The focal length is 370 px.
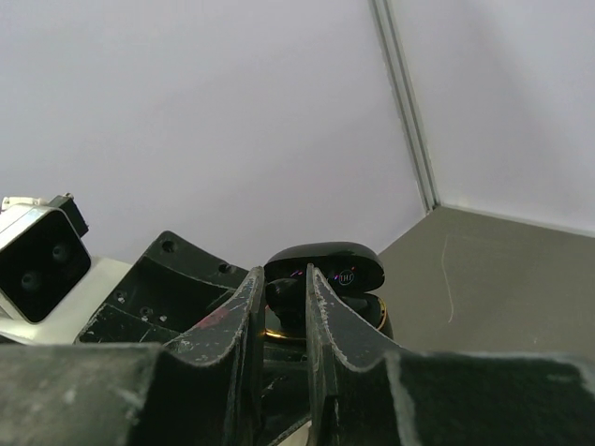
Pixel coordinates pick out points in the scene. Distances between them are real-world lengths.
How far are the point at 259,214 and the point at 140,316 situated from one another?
504mm

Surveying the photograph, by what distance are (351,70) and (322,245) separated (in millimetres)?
652

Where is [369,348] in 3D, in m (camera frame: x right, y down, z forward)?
(0.015, 0.025, 0.074)

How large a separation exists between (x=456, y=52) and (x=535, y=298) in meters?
0.44

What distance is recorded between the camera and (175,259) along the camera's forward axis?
190 mm

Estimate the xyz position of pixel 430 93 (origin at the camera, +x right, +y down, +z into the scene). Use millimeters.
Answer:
(272, -265, 748)

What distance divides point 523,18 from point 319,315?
650 millimetres

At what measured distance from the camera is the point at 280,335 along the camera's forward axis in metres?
0.15

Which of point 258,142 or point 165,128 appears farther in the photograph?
point 258,142

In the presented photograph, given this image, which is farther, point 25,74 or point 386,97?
point 386,97

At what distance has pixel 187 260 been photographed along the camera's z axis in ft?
0.63

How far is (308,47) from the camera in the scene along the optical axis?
0.66 m

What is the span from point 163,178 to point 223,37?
0.24 m

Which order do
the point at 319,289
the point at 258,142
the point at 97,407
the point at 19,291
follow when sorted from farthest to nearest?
1. the point at 258,142
2. the point at 19,291
3. the point at 319,289
4. the point at 97,407

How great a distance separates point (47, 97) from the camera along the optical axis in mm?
480

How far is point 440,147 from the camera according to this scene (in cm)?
80.3

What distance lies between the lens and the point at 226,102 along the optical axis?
606mm

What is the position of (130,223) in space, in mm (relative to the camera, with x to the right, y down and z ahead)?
(-259, 1, 568)

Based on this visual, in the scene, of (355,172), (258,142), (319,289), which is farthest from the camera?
(355,172)

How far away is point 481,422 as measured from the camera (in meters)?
0.03

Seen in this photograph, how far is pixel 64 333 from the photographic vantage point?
167 mm

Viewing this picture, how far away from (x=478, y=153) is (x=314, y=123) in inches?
13.22

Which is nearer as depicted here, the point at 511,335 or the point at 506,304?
the point at 511,335
